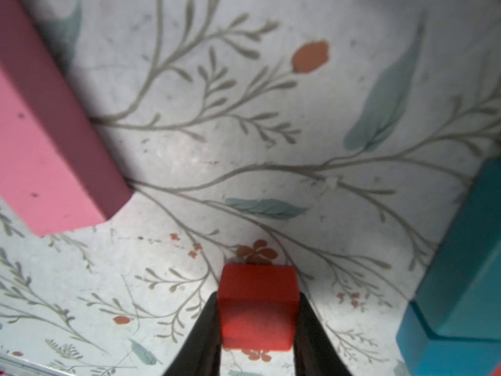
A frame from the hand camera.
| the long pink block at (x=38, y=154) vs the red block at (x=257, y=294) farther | red block |
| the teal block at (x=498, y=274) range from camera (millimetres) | 61 |
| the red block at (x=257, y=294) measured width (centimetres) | 3.0 |
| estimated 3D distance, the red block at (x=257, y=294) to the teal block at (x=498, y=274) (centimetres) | 7.3 |
